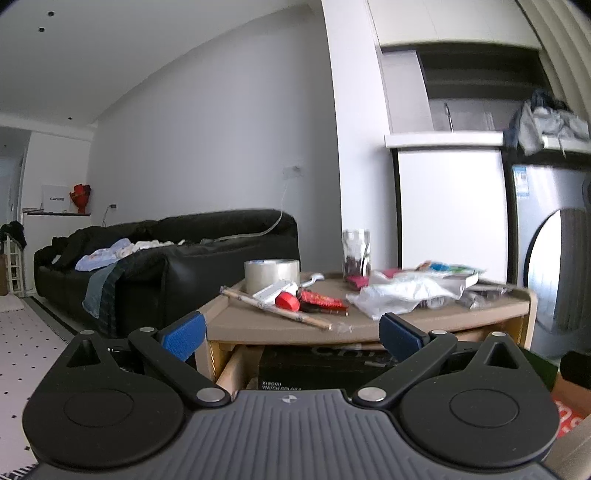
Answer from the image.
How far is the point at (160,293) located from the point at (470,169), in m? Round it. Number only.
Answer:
1.19
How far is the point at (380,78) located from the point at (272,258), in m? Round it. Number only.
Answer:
1.04
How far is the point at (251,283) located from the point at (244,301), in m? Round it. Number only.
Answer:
0.08
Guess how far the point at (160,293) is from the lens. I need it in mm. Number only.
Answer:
800
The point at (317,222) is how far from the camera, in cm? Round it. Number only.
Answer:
173
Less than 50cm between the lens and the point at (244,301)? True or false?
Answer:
true
